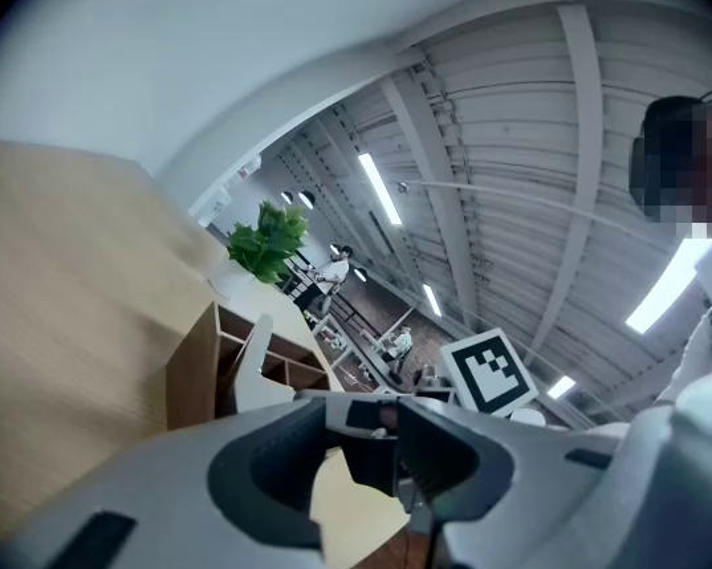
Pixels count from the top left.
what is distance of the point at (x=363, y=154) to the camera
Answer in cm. About 221.9 cm
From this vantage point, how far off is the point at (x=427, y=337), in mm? About 4267 mm
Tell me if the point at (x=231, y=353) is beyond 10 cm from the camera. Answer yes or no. Yes
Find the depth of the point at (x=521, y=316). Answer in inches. About 111.5 in
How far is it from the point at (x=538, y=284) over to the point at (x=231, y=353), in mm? About 3268 mm
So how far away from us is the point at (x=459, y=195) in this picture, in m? About 2.284 m
